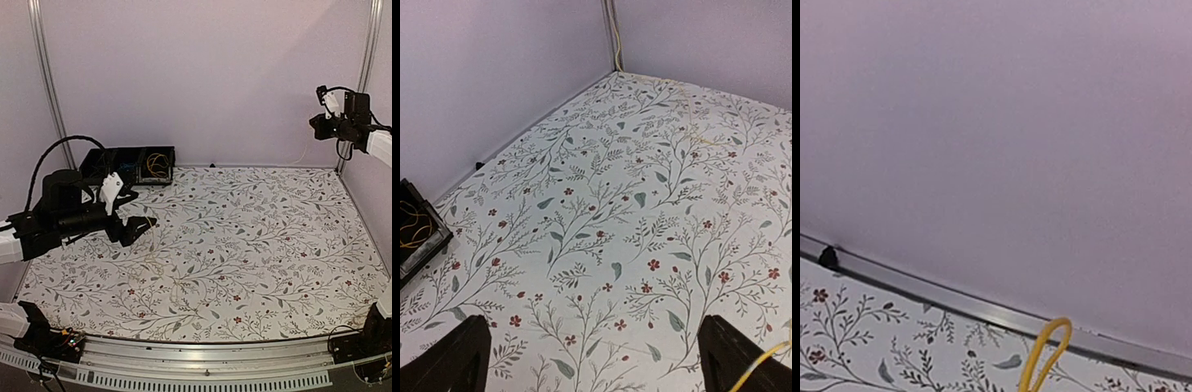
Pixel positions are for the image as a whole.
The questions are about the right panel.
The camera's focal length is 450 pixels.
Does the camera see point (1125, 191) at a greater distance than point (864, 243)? No.
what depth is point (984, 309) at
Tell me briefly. Point (984, 309) sits about 46.5 cm away.
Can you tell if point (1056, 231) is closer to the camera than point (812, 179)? Yes.
